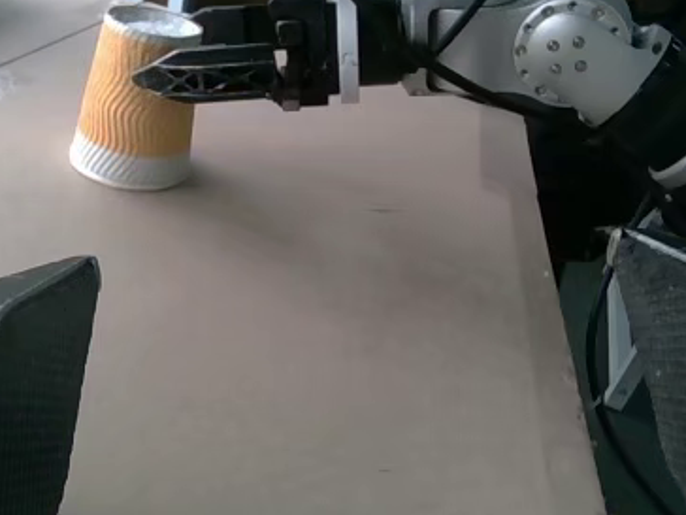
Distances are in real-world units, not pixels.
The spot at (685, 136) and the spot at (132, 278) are 27.3 cm apart.
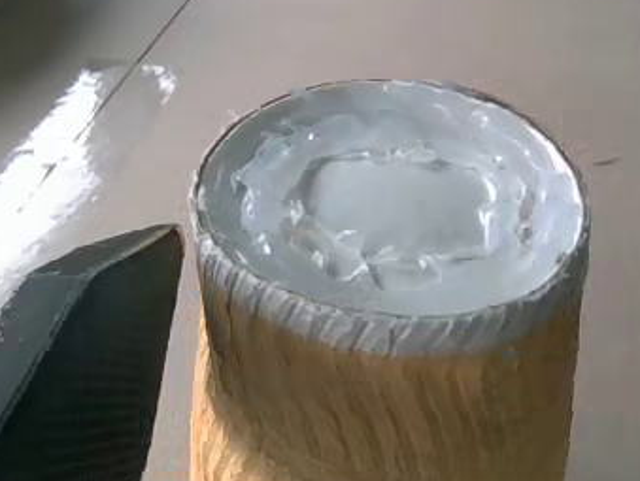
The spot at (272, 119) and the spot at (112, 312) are 3.7 cm apart.
